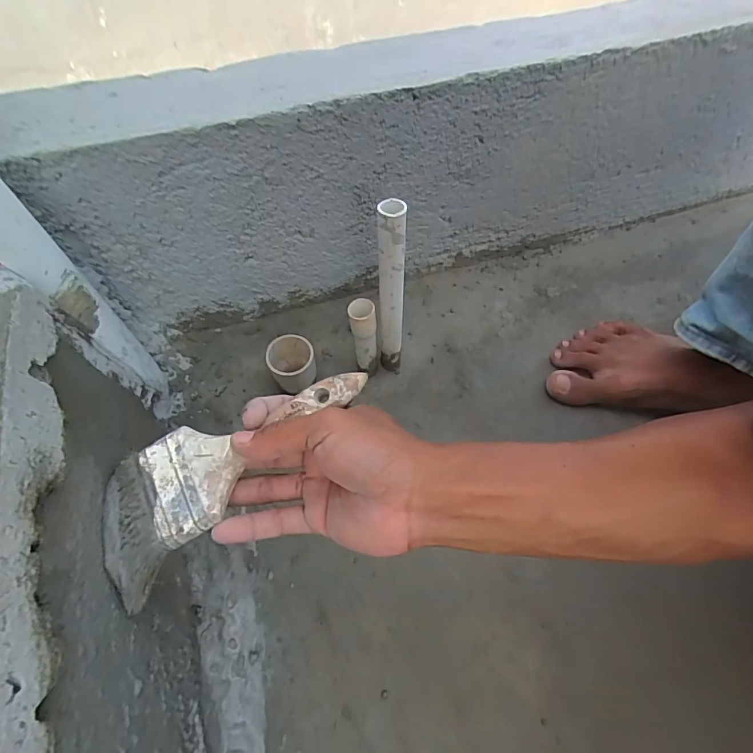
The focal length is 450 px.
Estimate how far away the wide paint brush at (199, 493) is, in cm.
30.1
